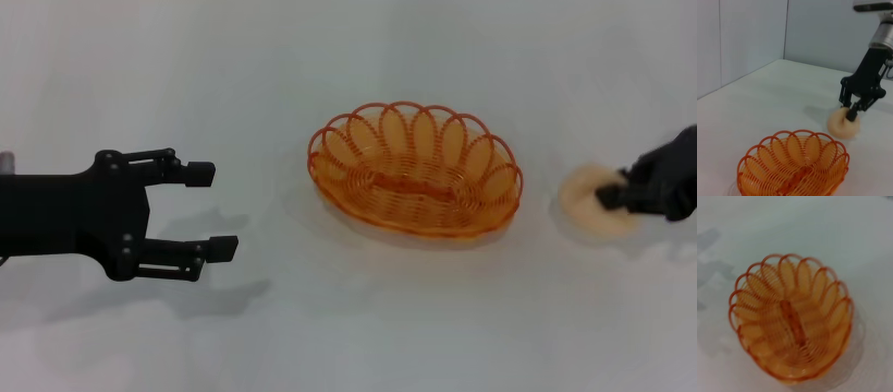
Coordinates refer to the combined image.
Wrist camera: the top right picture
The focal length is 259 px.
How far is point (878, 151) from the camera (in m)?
0.488
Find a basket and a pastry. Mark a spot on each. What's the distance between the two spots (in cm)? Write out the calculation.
Basket: at (793, 166), depth: about 39.1 cm
Pastry: at (842, 125), depth: about 47.5 cm
Gap across the image: about 10.2 cm
Depth gap = 47.5 - 39.1 = 8.4 cm
Total distance = sqrt(gap across the image^2 + depth gap^2) = sqrt(10.2^2 + 8.4^2) = 13.2 cm
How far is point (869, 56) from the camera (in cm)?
47.3
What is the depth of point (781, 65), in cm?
90.7
